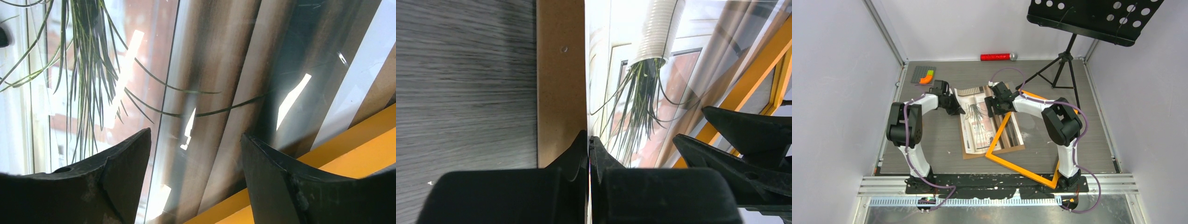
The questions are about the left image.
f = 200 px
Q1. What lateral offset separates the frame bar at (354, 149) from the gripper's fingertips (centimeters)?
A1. 9.8 to the right

